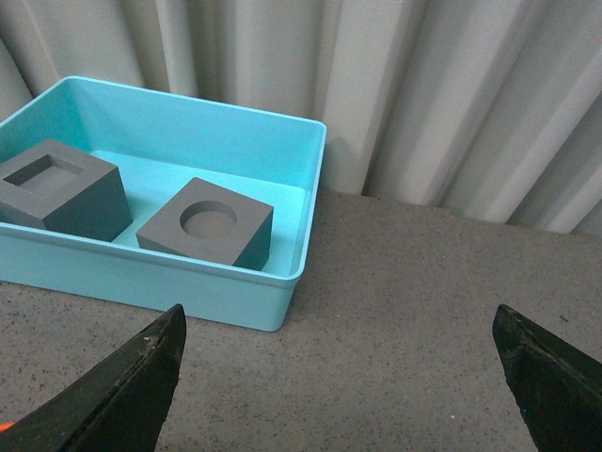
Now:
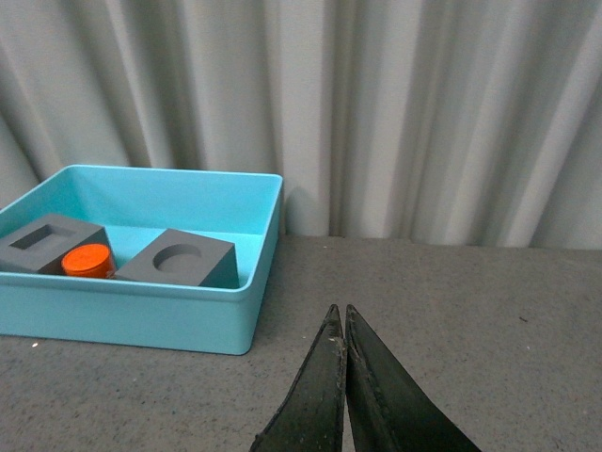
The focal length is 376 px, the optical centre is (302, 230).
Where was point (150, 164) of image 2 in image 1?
[168, 86]
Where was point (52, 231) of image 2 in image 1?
[53, 163]
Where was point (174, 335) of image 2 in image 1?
[201, 307]
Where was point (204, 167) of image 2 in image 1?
[233, 98]
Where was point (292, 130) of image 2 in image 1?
[347, 71]
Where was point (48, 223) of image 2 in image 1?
[48, 153]
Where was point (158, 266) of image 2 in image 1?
[184, 226]
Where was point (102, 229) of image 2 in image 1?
[115, 169]
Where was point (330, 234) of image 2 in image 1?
[363, 194]
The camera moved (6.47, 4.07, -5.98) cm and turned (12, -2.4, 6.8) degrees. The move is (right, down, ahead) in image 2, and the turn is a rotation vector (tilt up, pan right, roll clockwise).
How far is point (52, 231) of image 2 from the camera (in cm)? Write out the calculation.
Same point in image 1: (53, 163)
Lens distortion: small
With the camera's turn undone = (53, 163) rotated by (-12, 2.4, -6.8) degrees = (75, 271)
Shift in y = 271 - 231 = 40 px
Pixels from centre = 271 - 230 = 41 px
Depth = (focal length · move down - pixels from centre · move ahead) / shift = (376 · 4.07 - 41 · (-5.98)) / 40 = (1530.32 - (-245.18)) / 40 = 1775.5 / 40 = 44.4 cm
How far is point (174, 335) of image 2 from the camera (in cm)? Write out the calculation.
Same point in image 1: (201, 307)
Lens distortion: small
With the camera's turn undone = (201, 307) rotated by (-12, 2.4, -6.8) degrees = (226, 404)
Shift in y = 404 - 335 = 69 px
Pixels from centre = 404 - 230 = 174 px
Depth = (focal length · move down - pixels from centre · move ahead) / shift = (376 · 4.07 - 174 · (-5.98)) / 69 = (1530.32 - (-1040.52)) / 69 = 2570.84 / 69 = 37.3 cm
